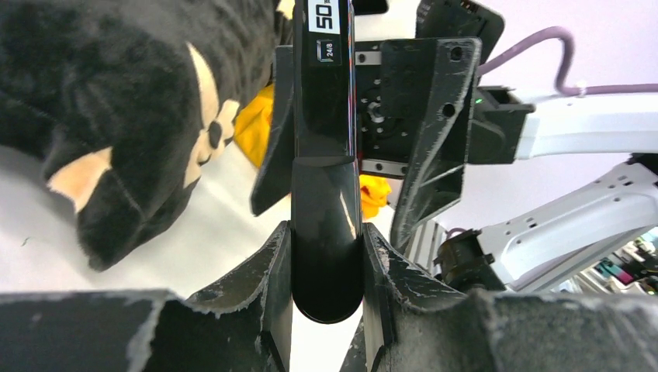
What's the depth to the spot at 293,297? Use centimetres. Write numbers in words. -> Twelve centimetres
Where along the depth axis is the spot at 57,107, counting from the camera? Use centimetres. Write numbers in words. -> Twenty-six centimetres
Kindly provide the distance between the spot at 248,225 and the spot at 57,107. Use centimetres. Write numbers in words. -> Twenty-four centimetres
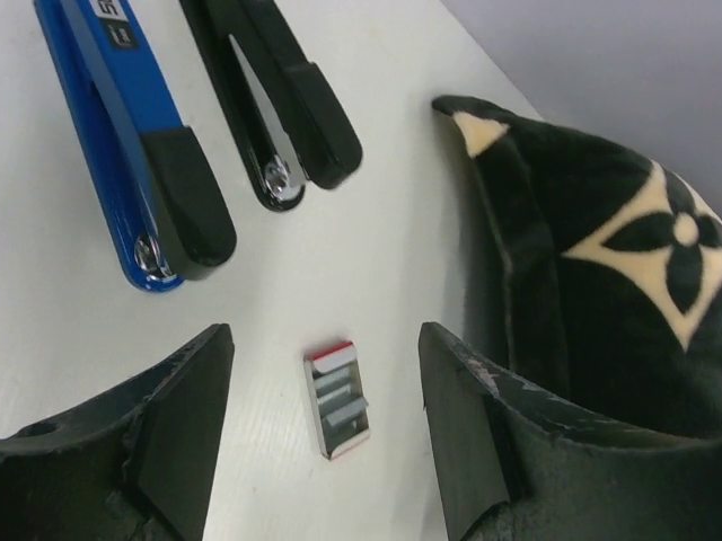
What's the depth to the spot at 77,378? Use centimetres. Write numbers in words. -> Twenty-two centimetres
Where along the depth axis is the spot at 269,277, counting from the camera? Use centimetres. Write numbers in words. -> Thirty-one centimetres
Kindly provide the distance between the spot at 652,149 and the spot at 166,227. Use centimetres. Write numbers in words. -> Sixty-one centimetres
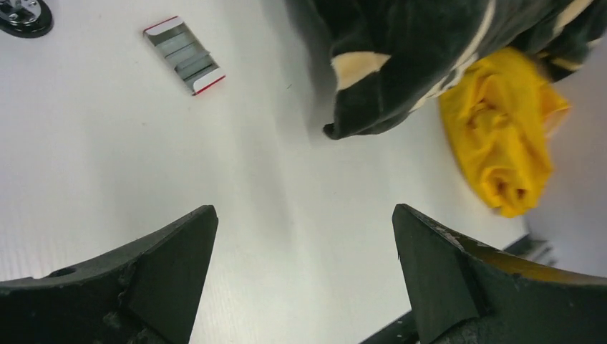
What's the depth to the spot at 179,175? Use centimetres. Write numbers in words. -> Twenty-eight centimetres
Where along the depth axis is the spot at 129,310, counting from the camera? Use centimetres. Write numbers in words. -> Eight centimetres
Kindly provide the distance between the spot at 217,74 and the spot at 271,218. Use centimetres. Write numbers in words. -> Sixteen centimetres
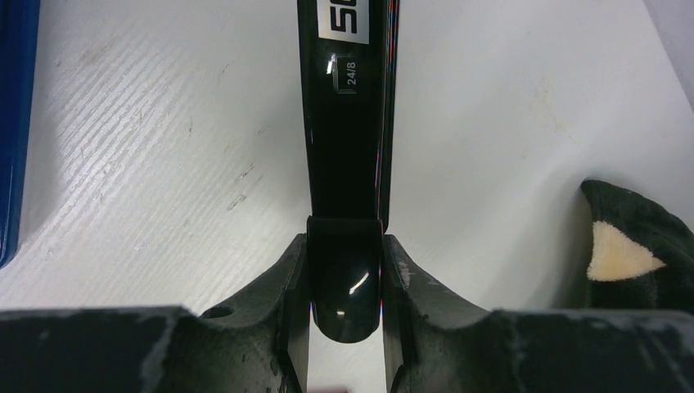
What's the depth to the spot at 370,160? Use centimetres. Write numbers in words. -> Eleven centimetres
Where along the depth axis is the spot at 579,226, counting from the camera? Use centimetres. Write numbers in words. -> Twenty-seven centimetres
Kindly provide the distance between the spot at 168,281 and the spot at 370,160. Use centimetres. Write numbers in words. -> Fourteen centimetres
